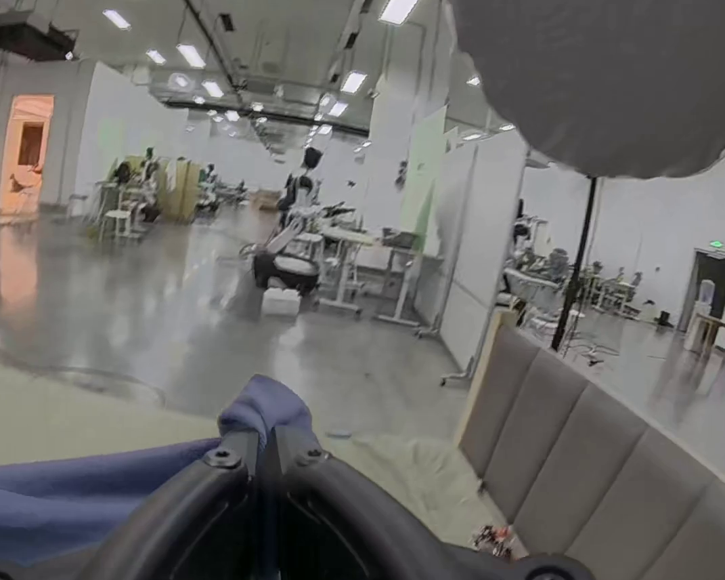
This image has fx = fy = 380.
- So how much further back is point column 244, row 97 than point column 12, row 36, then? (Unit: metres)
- Approximately 3.15 m.
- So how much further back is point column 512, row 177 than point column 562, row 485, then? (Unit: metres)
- Approximately 1.83 m.
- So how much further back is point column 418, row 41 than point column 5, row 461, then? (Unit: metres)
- Approximately 4.82 m.
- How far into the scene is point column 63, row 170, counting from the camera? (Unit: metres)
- Approximately 4.95 m.
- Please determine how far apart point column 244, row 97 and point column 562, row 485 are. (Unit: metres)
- Approximately 7.60 m.
